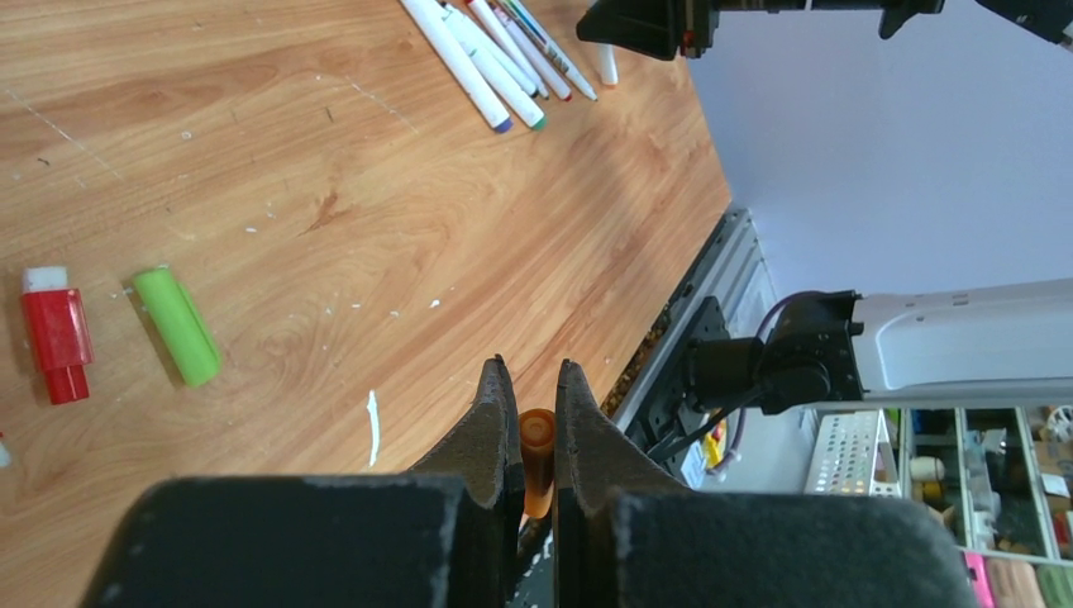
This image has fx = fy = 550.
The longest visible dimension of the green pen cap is 0.041 meters.
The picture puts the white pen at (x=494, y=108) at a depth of 0.330 meters.
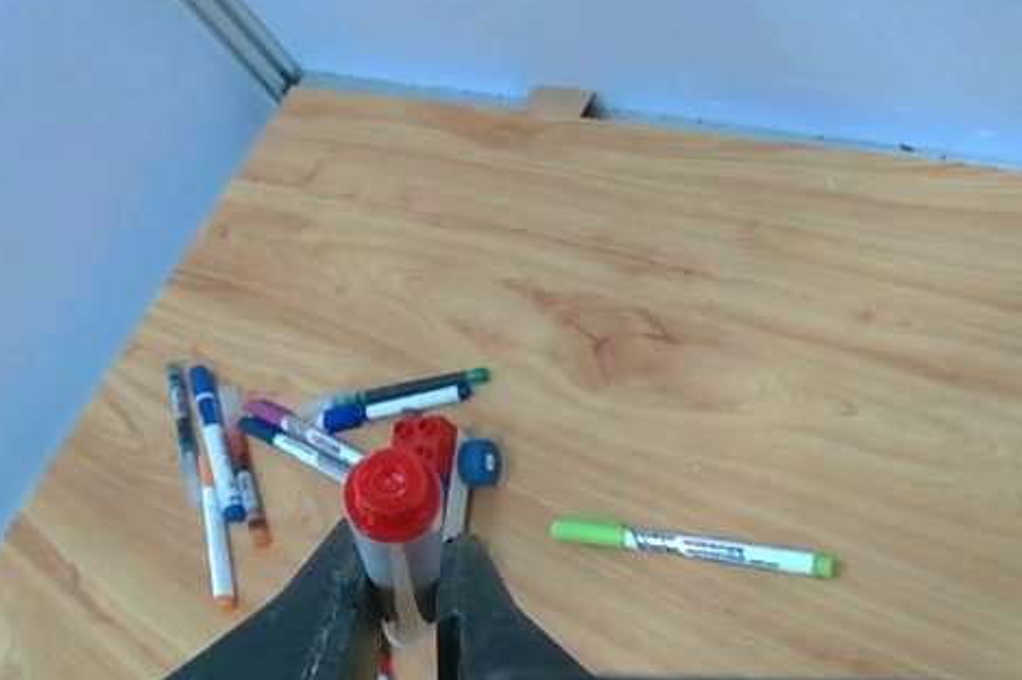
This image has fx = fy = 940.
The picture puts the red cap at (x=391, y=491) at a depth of 0.108 meters.
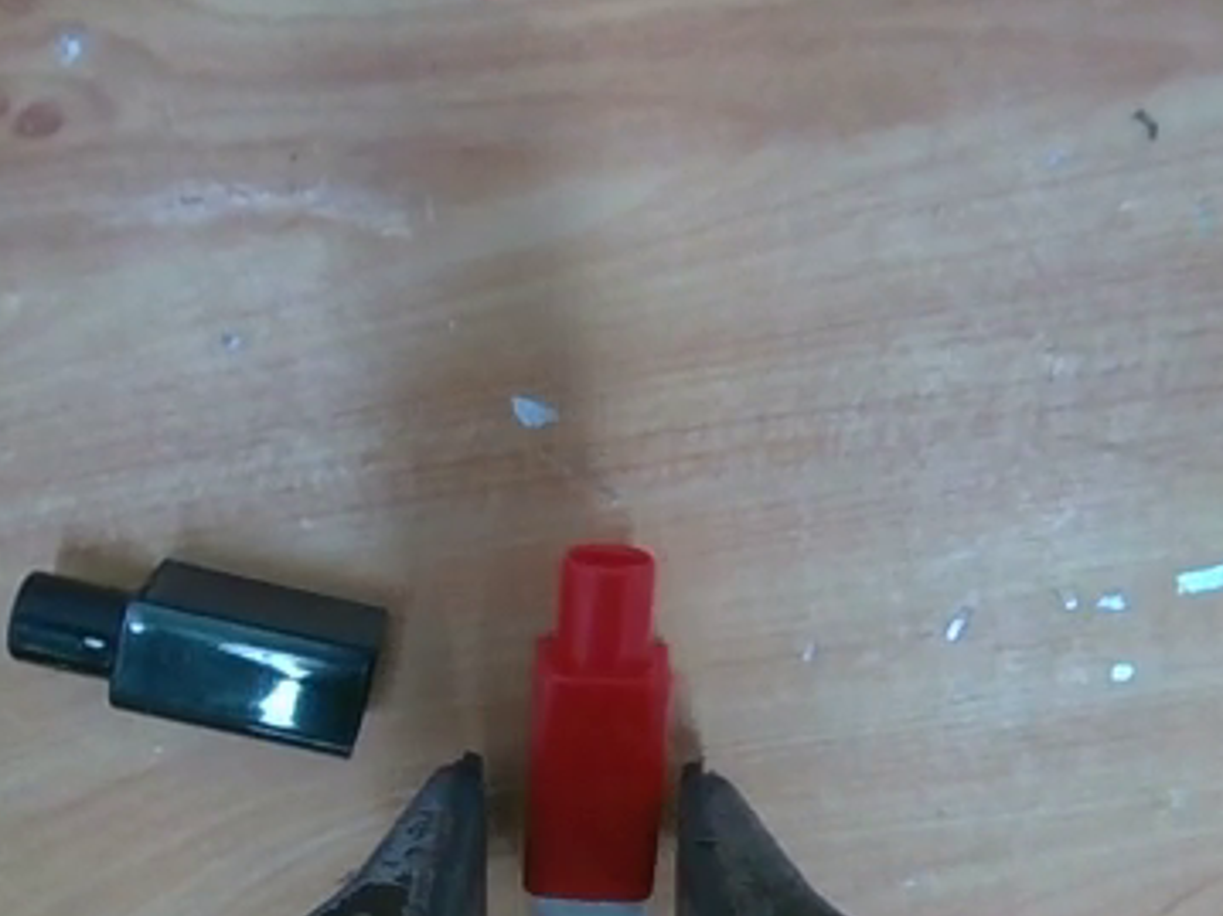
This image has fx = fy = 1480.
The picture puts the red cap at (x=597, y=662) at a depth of 0.138 meters.
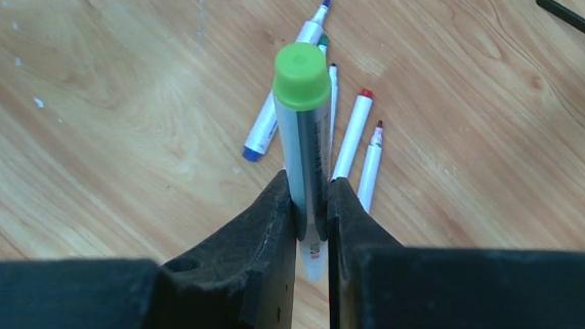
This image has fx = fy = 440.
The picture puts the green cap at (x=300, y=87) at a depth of 0.086 meters.
